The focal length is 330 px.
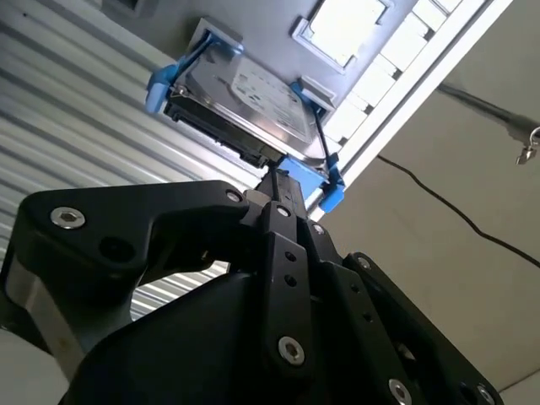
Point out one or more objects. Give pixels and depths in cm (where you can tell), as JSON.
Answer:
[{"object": "cable", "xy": [456, 211]}, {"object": "disk", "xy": [249, 101], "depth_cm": 20.2}]

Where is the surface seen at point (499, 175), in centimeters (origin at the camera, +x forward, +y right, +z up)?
(131.1, 91.1, 11.7)

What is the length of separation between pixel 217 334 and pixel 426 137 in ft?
4.36

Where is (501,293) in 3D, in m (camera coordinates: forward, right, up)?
(1.674, 1.173, -0.446)

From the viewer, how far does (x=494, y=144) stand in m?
1.24

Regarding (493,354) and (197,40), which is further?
(493,354)

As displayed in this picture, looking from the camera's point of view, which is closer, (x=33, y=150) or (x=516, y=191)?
(x=33, y=150)

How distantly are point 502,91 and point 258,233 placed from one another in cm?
137.4

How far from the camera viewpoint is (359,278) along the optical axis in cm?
9.7

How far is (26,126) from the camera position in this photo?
1.086 feet

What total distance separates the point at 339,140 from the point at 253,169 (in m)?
0.10

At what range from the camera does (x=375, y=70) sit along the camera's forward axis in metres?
0.31

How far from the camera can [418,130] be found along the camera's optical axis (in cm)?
120.8

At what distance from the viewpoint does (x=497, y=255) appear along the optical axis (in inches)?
60.33

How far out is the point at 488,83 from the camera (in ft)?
3.70

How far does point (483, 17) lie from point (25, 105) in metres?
0.43

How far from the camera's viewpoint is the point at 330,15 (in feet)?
0.87

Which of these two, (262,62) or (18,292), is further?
(262,62)
